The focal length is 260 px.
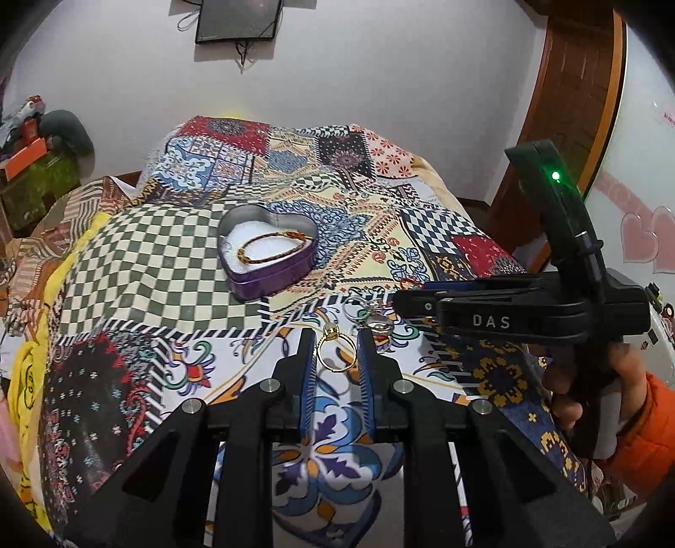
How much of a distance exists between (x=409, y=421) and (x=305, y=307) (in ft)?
0.447

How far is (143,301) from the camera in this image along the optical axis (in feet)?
0.565

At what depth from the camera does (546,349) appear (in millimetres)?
110

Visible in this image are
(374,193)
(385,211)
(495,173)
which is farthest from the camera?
(495,173)

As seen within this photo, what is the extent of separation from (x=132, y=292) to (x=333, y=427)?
0.194m

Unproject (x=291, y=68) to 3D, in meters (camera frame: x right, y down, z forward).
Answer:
(-0.239, -1.040, 1.009)

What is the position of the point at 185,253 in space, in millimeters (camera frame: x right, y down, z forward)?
(-156, -19, 232)

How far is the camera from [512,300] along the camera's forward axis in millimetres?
97

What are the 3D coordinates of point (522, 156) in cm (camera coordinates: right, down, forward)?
(9.1, -5.7, 9.5)

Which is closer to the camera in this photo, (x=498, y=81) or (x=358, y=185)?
(x=358, y=185)

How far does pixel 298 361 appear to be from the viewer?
94 millimetres

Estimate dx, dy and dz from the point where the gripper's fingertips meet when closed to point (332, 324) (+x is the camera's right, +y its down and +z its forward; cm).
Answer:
(-0.4, 0.1, 4.3)

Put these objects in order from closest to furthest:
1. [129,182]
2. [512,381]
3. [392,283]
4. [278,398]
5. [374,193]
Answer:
[278,398] → [512,381] → [392,283] → [374,193] → [129,182]

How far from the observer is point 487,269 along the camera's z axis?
320 mm

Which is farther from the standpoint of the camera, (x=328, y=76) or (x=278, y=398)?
(x=328, y=76)

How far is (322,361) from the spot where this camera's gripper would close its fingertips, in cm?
2.9

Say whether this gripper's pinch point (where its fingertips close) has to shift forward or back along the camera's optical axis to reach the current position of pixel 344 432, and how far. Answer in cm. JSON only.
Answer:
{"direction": "back", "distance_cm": 1.8}

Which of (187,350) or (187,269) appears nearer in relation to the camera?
(187,350)

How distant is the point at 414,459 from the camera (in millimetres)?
48

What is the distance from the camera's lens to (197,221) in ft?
0.839

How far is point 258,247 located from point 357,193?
0.189 meters

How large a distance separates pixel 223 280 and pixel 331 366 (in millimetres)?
137

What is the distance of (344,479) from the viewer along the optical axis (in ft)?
0.292

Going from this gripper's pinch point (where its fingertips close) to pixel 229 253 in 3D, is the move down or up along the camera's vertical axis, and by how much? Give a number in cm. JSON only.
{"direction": "up", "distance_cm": 5.1}

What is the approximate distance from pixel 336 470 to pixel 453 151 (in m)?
1.979

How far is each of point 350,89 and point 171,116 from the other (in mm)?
982

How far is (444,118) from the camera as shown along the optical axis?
4.599ft
